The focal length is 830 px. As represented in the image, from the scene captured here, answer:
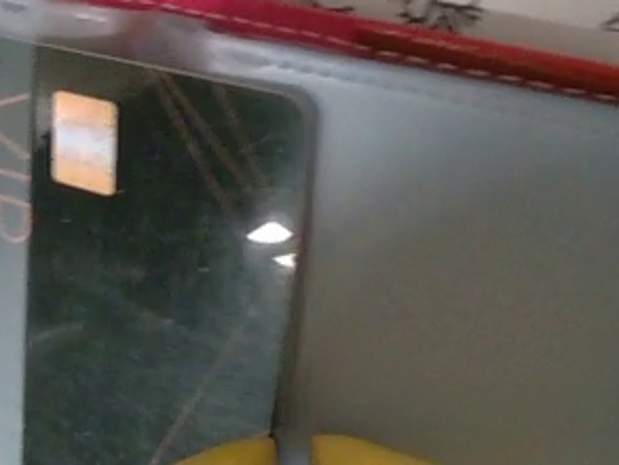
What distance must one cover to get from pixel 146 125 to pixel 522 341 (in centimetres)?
4.9

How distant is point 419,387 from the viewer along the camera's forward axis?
0.313 feet

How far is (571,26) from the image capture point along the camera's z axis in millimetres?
79

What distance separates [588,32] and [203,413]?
0.215ft

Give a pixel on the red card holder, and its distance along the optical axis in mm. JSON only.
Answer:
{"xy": [594, 290], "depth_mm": 84}

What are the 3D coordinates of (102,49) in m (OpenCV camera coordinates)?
(-0.025, -0.022, 0.095)

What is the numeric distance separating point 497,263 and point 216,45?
3.8 centimetres

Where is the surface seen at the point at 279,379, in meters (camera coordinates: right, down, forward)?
(-0.004, 0.018, 0.102)

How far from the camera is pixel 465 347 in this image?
0.091 meters

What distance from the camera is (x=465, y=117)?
0.083 metres

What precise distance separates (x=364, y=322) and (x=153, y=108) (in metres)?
0.035

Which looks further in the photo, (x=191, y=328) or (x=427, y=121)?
(x=191, y=328)

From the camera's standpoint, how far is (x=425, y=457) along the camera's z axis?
98mm

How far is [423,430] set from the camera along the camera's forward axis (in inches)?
3.82

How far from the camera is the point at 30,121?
10.3 cm

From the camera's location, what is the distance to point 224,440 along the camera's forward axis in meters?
0.108
